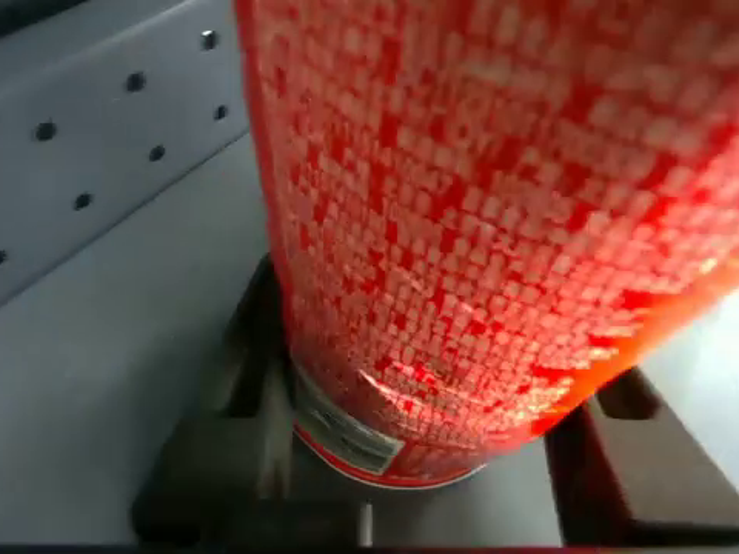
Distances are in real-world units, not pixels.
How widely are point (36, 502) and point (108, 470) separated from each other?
0.054 ft

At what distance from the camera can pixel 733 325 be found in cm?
16.2

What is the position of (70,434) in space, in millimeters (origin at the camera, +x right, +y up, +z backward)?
(-77, -40, -128)

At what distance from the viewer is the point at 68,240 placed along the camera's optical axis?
5.92 inches

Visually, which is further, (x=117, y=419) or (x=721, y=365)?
(x=721, y=365)

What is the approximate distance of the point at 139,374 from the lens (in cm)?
13.9

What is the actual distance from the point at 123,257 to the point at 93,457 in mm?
61

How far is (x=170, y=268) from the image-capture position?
15.7 centimetres

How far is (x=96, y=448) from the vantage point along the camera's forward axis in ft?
0.42

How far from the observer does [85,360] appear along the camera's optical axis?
139mm

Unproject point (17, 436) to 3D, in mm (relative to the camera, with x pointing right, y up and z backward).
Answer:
(-89, -40, -127)

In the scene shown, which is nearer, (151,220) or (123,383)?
(123,383)

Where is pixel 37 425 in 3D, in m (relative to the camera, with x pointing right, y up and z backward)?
(-0.085, -0.038, -0.129)

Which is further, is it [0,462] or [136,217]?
[136,217]

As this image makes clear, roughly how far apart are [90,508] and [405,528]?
0.247 feet

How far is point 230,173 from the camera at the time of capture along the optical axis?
18.3cm

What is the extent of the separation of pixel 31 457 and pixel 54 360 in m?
0.03

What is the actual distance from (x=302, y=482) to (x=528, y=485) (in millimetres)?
58

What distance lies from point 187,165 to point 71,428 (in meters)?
0.09

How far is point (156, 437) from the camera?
13.0 centimetres

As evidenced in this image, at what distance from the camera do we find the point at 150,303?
0.15m
